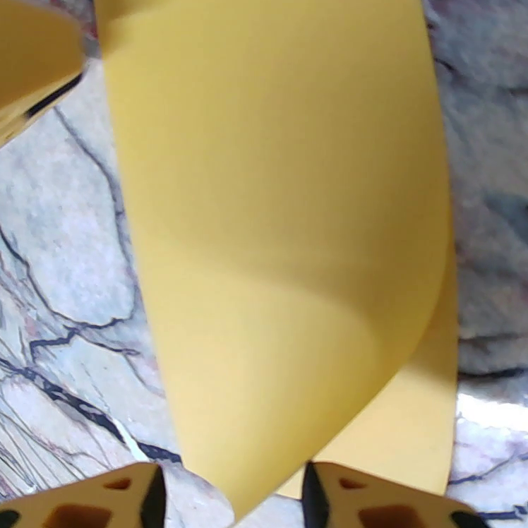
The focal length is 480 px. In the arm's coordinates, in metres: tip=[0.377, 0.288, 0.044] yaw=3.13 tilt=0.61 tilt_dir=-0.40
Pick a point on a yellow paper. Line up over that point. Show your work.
Yellow paper: pixel (280, 144)
Going straight down, the gripper lands at: (329, 359)
Offset right in the image: about -0.017 m
Offset up in the image: about 0.056 m
Image right, in the arm's axes = (cos(yaw), sin(yaw)) = (cos(3.13), sin(3.13)) = (-1.000, 0.012)
Image up, in the arm's axes = (-sin(yaw), cos(yaw)) = (-0.012, -1.000)
Move = offset right * image right + offset up * image up = -0.017 * (-1.000, 0.012) + 0.056 * (-0.012, -1.000) = (0.016, -0.056) m
Goal = tip + move = (0.377, 0.288) + (0.016, -0.056) = (0.393, 0.232) m
Distance to move = sqrt(0.016^2 + (-0.056)^2) = 0.058 m
Lined up before moving (within 0.02 m)? 0.058 >= 0.02, so no
